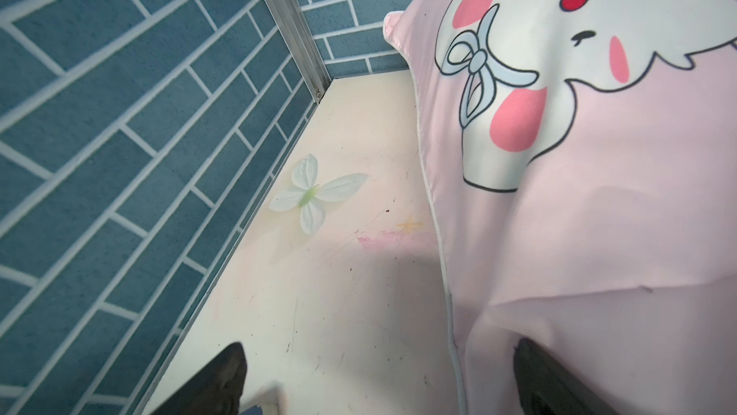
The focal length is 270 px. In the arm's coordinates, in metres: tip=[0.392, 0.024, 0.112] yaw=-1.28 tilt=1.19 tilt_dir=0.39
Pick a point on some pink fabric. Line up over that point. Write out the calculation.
Pink fabric: at (655, 188)
Spot straight below the gripper: (425, 384)
Gap right in the image ≈ 0.095 m
Gap up in the image ≈ 0.032 m
Image right, in the arm's axes = (cos(yaw), sin(yaw)) = (cos(-1.28), sin(-1.28)) = (0.287, -0.958)
Image up, in the arm's axes = (-sin(yaw), cos(yaw)) = (0.958, 0.287)
Move = gap right × image right + gap up × image up = 0.095 × (0.287, -0.958) + 0.032 × (0.958, 0.287) = (0.058, -0.082) m
New position = tip + move = (0.392, 0.024) + (0.058, -0.082) = (0.450, -0.058) m
Length of the move = √(0.058² + (-0.082)²) = 0.100 m
Lined up before the move (within 0.02 m)? 0.100 ≥ 0.02, so no
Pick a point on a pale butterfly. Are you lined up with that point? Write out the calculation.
Pale butterfly: at (305, 195)
Spot straight below the gripper: (425, 384)
Gap right in the image ≈ -0.125 m
Gap up in the image ≈ 0.179 m
Image right, in the arm's axes = (cos(yaw), sin(yaw)) = (cos(-1.28), sin(-1.28)) = (0.287, -0.958)
Image up, in the arm's axes = (-sin(yaw), cos(yaw)) = (0.958, 0.287)
Move = gap right × image right + gap up × image up = -0.125 × (0.287, -0.958) + 0.179 × (0.958, 0.287) = (0.136, 0.171) m
New position = tip + move = (0.392, 0.024) + (0.136, 0.171) = (0.528, 0.195) m
Length of the move = √(0.136² + 0.171²) = 0.218 m
Lined up (within 0.02 m)? 0.218 ≥ 0.02, so no
